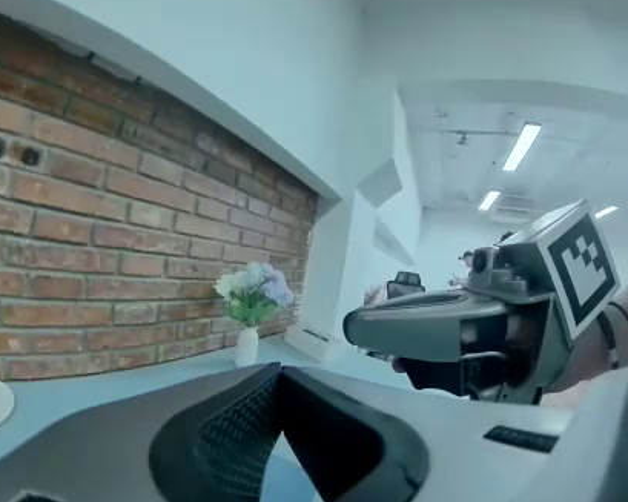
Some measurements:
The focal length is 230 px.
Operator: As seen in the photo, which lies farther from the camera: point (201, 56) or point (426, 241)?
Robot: Probably point (426, 241).
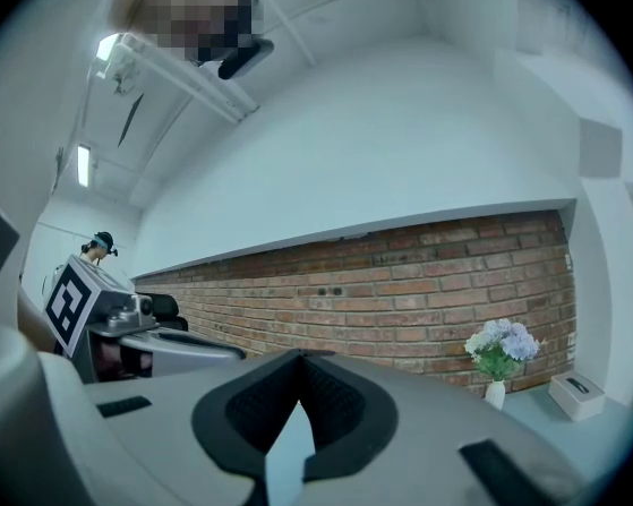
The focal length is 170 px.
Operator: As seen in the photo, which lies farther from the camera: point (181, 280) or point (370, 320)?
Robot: Probably point (181, 280).
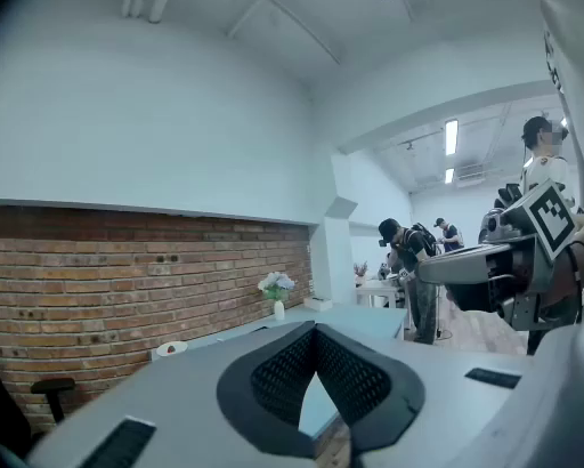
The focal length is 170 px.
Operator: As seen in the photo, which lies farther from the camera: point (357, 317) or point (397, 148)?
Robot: Probably point (397, 148).
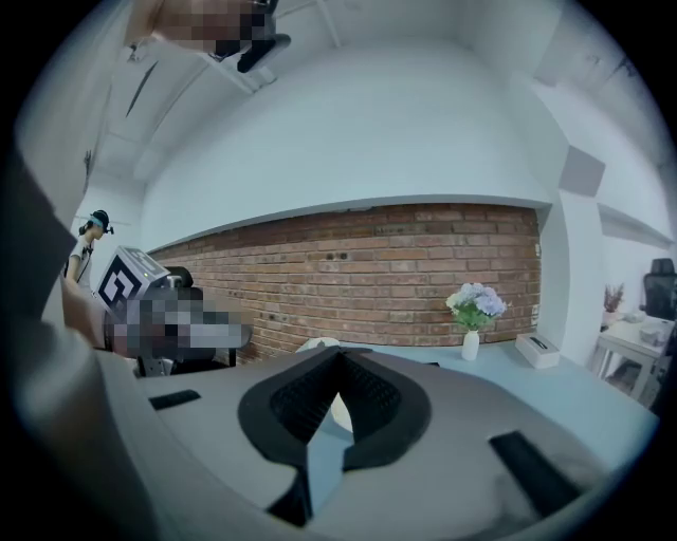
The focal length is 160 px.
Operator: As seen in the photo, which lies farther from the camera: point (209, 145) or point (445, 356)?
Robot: Probably point (209, 145).
